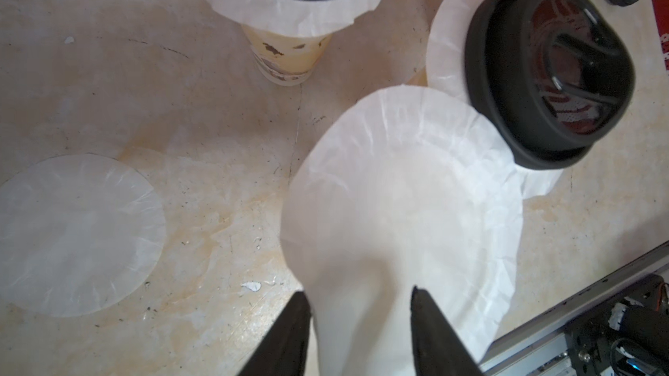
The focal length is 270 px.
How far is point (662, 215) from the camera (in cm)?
42.4
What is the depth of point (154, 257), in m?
0.23
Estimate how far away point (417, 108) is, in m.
0.10
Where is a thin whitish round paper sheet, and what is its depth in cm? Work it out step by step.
Pixel: (72, 224)
Endpoints: (64, 156), (76, 315)
Apparent size = √((76 - 64)² + (315 - 156)²) = 159 px
Physical size ≈ 11.9 cm
Distance = focal length · physical size / apparent size = 270 · 11.9 / 159 = 20.2 cm
